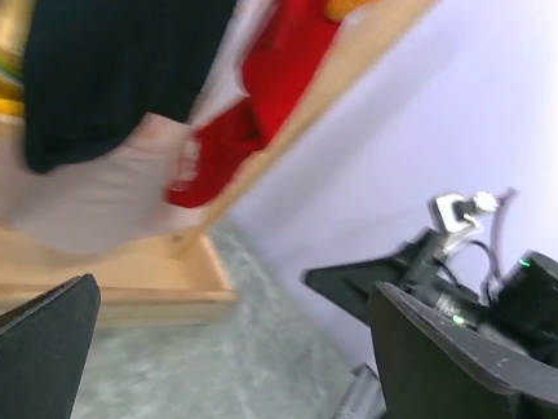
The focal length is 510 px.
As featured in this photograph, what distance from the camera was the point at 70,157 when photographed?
22.6cm

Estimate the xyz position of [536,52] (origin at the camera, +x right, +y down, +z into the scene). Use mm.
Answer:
(342, -208, 697)

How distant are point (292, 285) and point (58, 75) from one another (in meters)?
0.721

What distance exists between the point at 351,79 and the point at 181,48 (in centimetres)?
33.0

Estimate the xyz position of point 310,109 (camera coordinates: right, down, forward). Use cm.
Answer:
(3.3, -10.8, 55.4)

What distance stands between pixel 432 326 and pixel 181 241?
0.565 m

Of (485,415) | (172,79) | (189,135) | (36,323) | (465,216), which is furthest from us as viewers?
(465,216)

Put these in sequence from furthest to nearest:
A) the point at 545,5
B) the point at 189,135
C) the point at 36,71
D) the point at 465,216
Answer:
the point at 545,5
the point at 465,216
the point at 189,135
the point at 36,71

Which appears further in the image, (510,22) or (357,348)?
(357,348)

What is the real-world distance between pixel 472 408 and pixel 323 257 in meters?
0.781

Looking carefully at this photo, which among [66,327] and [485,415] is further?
[66,327]

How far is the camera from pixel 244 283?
0.756m

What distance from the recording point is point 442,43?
2.431 ft

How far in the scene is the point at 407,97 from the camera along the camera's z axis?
30.30 inches

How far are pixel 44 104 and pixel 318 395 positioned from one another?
61.4 centimetres

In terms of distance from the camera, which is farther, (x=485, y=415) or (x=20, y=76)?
(x=20, y=76)

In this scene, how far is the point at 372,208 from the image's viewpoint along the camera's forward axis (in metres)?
0.815

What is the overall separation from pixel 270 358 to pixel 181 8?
0.545m

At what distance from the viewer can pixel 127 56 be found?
0.212 metres

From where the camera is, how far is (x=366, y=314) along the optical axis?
44.2 centimetres

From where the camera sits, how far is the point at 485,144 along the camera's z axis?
29.04 inches

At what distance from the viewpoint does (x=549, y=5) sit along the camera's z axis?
2.245ft

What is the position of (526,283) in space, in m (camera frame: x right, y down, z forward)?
(0.201, 0.061, 0.420)
